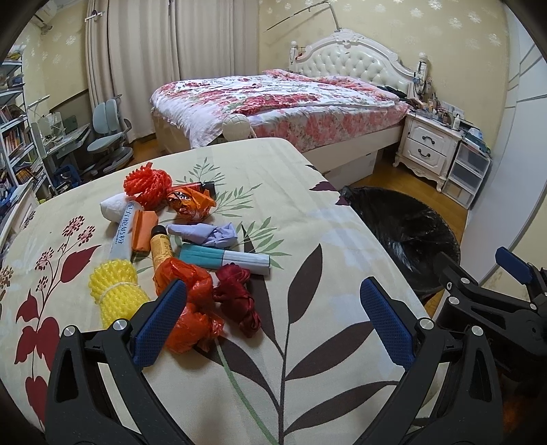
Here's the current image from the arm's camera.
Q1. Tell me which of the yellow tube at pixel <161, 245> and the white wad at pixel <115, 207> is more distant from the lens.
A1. white wad

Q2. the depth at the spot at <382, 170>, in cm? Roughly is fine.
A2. 164

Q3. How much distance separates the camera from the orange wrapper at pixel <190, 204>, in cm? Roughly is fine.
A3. 22

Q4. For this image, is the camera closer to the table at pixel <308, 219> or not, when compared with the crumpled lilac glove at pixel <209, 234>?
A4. no

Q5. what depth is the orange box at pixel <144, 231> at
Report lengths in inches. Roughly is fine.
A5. 8

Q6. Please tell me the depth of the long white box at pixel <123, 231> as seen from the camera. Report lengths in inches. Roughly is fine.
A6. 8

